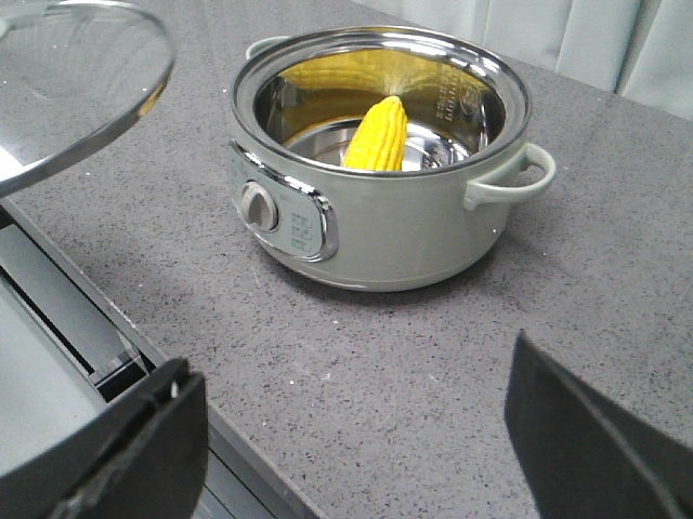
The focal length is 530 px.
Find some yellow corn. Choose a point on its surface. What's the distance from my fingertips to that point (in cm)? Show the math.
Where the fingertips would meet: pixel (356, 393), depth ≈ 11.7 cm
Yellow corn: pixel (376, 146), depth ≈ 44.7 cm
Ahead = object depth - fingertip depth = 44.7 - 11.7 = 33.0 cm
Right of the fingertips ≈ 2.5 cm
Down from the fingertips ≈ -11.6 cm
Total distance = √(ahead² + right² + down²) = √(33.0² + 2.5² + (-11.6)²) = 35.1 cm
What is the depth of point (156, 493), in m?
0.091
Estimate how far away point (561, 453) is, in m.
0.091
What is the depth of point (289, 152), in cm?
36.4
